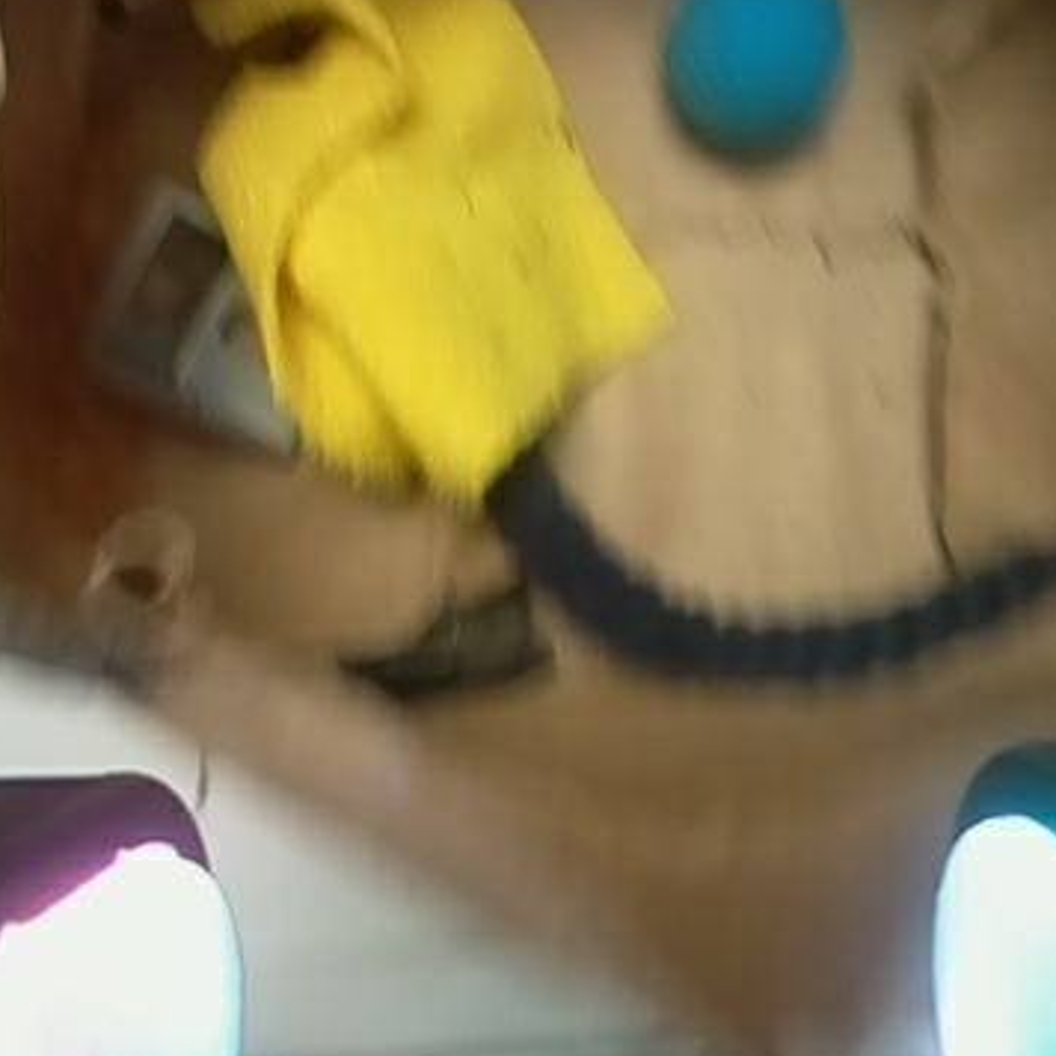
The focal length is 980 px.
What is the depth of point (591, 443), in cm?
23.8
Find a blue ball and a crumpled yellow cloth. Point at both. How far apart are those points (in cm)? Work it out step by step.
Blue ball: at (754, 43), depth ≈ 22.1 cm
Crumpled yellow cloth: at (407, 215), depth ≈ 21.3 cm
Gap in the image plane ≈ 8.9 cm
Depth gap = 22.1 − 21.3 = 0.8 cm
Distance = √(gap in the image plane² + depth gap²) = √(8.9² + 0.8²) = 8.9 cm
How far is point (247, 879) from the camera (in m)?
0.237
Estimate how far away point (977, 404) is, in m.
0.240
